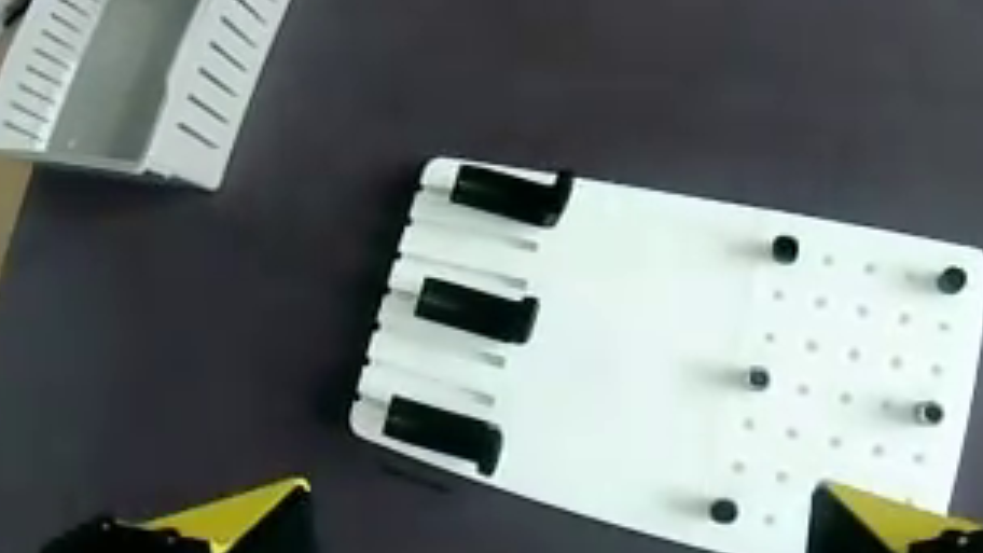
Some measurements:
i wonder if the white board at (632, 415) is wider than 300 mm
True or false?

false

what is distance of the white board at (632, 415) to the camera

12.1 in

